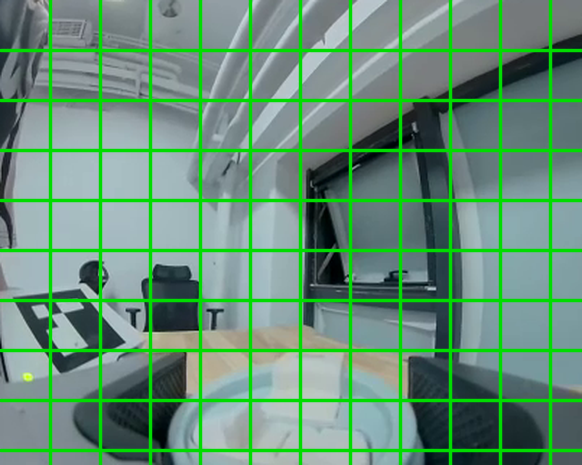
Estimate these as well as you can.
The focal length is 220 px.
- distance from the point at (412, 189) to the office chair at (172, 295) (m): 2.0
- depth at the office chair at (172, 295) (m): 1.8
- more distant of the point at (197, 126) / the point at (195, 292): point at (197, 126)
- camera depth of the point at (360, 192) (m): 1.4
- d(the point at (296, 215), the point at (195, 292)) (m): 1.2
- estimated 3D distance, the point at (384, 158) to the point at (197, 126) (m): 2.2
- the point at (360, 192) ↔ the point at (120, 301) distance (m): 2.2
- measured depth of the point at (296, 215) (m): 1.5
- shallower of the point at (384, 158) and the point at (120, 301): point at (384, 158)
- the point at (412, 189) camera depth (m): 1.0
